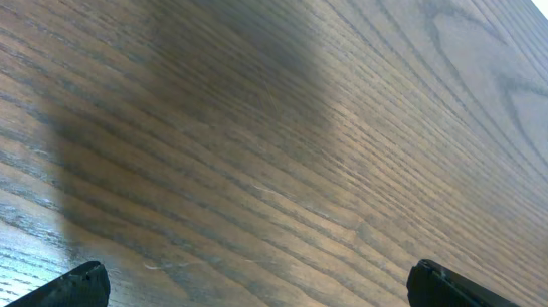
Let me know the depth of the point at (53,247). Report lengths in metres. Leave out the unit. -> 0.139
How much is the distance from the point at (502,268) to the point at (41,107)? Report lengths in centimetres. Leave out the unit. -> 36.2
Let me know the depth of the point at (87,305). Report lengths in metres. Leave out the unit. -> 0.081
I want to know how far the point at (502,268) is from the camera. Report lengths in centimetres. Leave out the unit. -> 29.1
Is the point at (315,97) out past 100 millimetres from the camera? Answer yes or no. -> yes
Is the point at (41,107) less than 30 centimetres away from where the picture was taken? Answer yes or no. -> yes
